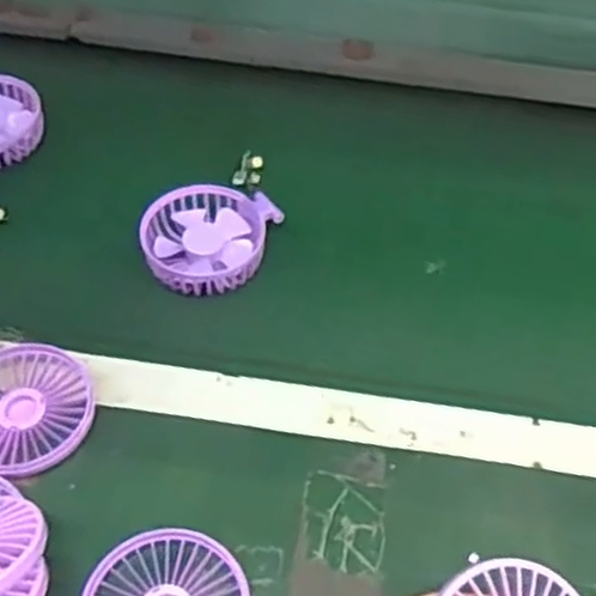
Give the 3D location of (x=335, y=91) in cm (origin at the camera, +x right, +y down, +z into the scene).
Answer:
(4.0, -21.9, 89.2)

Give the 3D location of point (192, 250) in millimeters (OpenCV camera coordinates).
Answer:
(-77, -34, 615)

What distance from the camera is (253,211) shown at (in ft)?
2.074

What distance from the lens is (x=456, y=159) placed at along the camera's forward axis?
2.924ft

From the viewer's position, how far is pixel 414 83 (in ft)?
2.740

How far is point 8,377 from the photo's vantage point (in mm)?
534

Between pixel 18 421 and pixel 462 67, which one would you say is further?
pixel 462 67

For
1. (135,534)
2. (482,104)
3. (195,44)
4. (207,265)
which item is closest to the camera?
(135,534)

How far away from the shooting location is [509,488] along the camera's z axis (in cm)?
48.1

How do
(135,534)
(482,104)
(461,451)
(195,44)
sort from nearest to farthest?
1. (135,534)
2. (461,451)
3. (195,44)
4. (482,104)

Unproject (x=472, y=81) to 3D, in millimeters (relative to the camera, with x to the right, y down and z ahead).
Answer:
(174, -216, 838)

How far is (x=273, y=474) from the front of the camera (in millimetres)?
496

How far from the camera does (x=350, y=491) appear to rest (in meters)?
0.492

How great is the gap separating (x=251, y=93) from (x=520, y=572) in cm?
63.4

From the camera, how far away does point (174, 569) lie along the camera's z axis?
1.491 ft

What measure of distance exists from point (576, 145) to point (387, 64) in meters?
0.231

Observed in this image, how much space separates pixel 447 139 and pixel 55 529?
1.936 ft

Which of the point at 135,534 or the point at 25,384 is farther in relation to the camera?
the point at 25,384

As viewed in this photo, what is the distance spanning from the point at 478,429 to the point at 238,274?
0.664ft

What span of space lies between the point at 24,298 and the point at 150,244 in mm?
174

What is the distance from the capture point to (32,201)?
0.721 meters

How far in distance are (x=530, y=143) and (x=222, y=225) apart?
1.339ft

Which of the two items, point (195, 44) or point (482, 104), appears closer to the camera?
point (195, 44)
